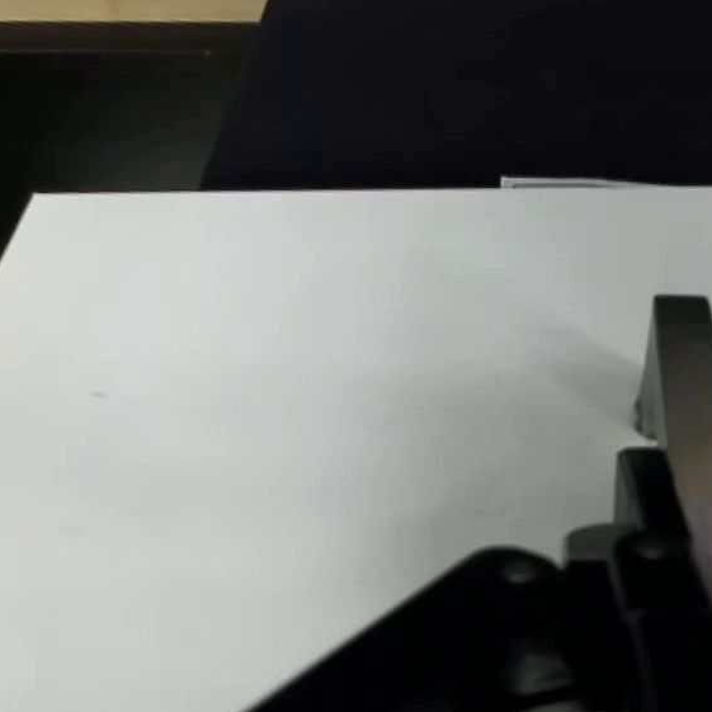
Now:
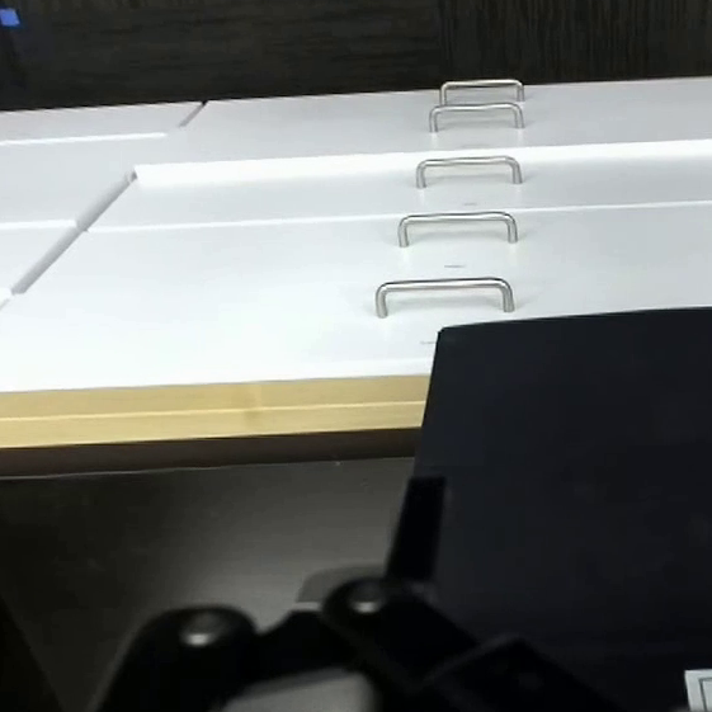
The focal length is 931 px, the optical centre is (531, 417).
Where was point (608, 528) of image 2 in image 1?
[454, 70]
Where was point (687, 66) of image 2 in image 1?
out of view
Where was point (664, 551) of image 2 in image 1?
[506, 91]
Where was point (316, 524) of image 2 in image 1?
[191, 126]
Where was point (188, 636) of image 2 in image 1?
on the gripper
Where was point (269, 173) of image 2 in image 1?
out of view
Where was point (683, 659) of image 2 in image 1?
[505, 173]
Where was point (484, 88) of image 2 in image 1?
out of view
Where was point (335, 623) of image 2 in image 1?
on the gripper
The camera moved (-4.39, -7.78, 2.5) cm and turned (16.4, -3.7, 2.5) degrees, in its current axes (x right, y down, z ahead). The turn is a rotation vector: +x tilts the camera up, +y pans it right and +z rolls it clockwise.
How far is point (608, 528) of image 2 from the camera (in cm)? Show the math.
Same point in image 1: (454, 70)
Lens distortion: small
Without the rotation = (454, 70) rotated by (-16.4, 3.7, -2.5) degrees = (509, 354)
Disparity in y = 354 - 528 = -174 px
Pixels from centre = 354 - 417 = -63 px
Depth = (focal length · move down - pixels from centre · move ahead) / disparity = (931 · (-7.78) - (-63) · 2.5) / (-174) = (-7243.18 - (-157.5)) / (-174) = -7085.68 / (-174) = 40.7 cm
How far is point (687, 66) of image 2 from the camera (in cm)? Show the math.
Same point in image 1: out of view, so can't triangulate
Depth ≈ 133.8 cm
